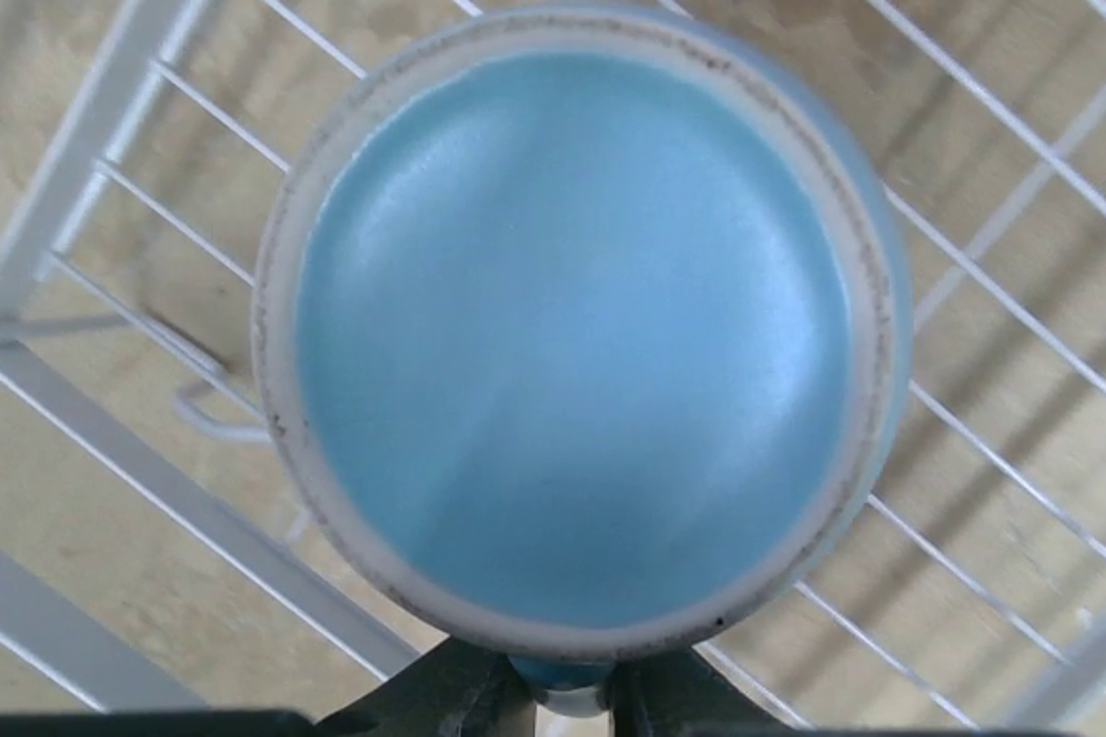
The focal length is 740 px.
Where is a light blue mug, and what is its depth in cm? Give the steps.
Location: (581, 296)
Opposite edges: (254, 333), (908, 333)
Span in the image = 908 − 254 = 654 px
Physical span ≈ 6.5 cm
Depth = focal length × physical span / span in the image = 740 × 6.5 / 654 = 7.4 cm
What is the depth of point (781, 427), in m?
0.072
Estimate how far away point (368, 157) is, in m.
0.071
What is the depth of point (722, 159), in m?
0.069
